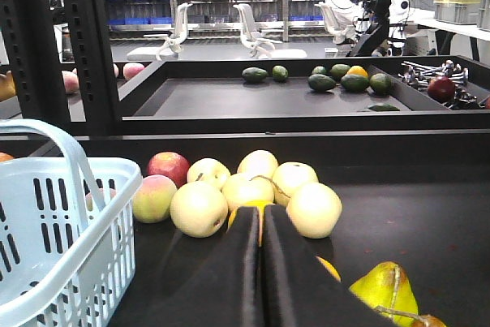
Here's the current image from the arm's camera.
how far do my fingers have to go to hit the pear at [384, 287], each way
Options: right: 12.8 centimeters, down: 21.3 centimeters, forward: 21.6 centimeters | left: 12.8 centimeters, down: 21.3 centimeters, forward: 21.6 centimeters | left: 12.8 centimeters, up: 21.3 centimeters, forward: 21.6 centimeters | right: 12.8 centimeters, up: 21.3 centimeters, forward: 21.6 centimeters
right: 12.8 centimeters, down: 21.3 centimeters, forward: 21.6 centimeters

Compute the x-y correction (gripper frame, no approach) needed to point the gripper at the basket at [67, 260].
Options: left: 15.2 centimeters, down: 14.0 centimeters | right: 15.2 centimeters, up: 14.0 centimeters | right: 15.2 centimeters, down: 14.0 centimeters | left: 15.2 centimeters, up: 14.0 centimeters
left: 15.2 centimeters, down: 14.0 centimeters

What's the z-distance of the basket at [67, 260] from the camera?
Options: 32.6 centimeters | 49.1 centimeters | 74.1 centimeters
32.6 centimeters

